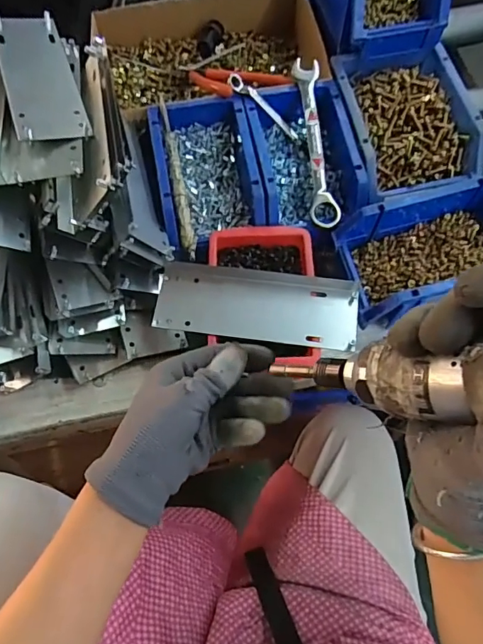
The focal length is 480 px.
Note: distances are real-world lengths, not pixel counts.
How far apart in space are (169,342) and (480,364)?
0.325m

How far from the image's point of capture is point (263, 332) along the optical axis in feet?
1.437

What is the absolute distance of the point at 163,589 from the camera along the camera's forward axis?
47.0 centimetres

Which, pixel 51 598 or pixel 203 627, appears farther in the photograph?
pixel 203 627

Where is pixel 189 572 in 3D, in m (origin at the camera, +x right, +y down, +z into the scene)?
(-0.058, 0.278, 0.514)

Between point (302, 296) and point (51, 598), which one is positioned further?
point (302, 296)

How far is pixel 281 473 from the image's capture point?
70.7 centimetres

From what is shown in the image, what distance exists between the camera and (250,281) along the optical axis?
0.465 m

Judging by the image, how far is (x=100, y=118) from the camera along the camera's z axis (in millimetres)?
424

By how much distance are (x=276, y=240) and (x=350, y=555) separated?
354 millimetres

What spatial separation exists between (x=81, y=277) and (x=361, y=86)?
362 millimetres

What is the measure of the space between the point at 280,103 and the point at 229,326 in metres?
0.262

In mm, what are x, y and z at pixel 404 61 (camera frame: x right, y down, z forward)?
(174, -280, 564)

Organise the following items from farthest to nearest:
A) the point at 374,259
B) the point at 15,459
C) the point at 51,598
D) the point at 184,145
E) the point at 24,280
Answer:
1. the point at 15,459
2. the point at 184,145
3. the point at 374,259
4. the point at 24,280
5. the point at 51,598

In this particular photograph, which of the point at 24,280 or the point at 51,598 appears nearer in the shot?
the point at 51,598

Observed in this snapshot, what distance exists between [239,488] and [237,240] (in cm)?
79.3

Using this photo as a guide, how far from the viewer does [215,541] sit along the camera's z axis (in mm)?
586

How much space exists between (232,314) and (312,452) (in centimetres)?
27.5

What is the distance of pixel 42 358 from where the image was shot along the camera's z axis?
17.34 inches

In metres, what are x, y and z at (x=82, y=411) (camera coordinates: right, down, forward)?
(-0.155, 0.088, 0.456)

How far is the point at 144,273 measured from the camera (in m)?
0.481

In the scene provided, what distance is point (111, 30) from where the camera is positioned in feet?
2.077

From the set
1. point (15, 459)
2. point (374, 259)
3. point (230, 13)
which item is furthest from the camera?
point (15, 459)
